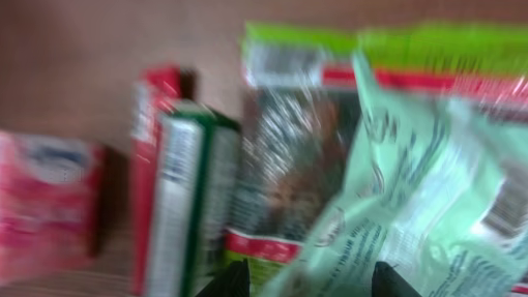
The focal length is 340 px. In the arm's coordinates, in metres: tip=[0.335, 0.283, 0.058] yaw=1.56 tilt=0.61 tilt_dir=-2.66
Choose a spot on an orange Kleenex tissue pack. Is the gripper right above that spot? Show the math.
Orange Kleenex tissue pack: at (39, 169)
Going straight down, the gripper lands at: (314, 273)
Gap right in the image ~ -0.149 m
Gap up in the image ~ 0.033 m
Image right, in the arm's axes = (cos(yaw), sin(yaw)) = (cos(1.56), sin(1.56)) = (0.011, 1.000)
Image up, in the arm's axes = (-sin(yaw), cos(yaw)) = (-1.000, 0.011)
Move = gap right * image right + gap up * image up = -0.149 * (0.011, 1.000) + 0.033 * (-1.000, 0.011) = (-0.035, -0.149) m
New position = tip + move = (0.335, 0.283) + (-0.035, -0.149) = (0.300, 0.134) m
Distance to move = sqrt((-0.035)**2 + (-0.149)**2) = 0.153 m
Lined up (within 0.02 m)? 0.153 >= 0.02, so no
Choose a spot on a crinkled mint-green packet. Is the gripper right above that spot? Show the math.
Crinkled mint-green packet: at (447, 208)
Going straight down, the gripper lands at: (314, 273)
Gap right in the image ~ 0.038 m
Gap up in the image ~ 0.019 m
Image right, in the arm's axes = (cos(yaw), sin(yaw)) = (cos(1.56), sin(1.56)) = (0.011, 1.000)
Image up, in the arm's axes = (-sin(yaw), cos(yaw)) = (-1.000, 0.011)
Move = gap right * image right + gap up * image up = 0.038 * (0.011, 1.000) + 0.019 * (-1.000, 0.011) = (-0.019, 0.038) m
New position = tip + move = (0.335, 0.283) + (-0.019, 0.038) = (0.316, 0.321) m
Distance to move = sqrt((-0.019)**2 + 0.038**2) = 0.042 m
Lined up (within 0.02 m)? 0.042 >= 0.02, so no
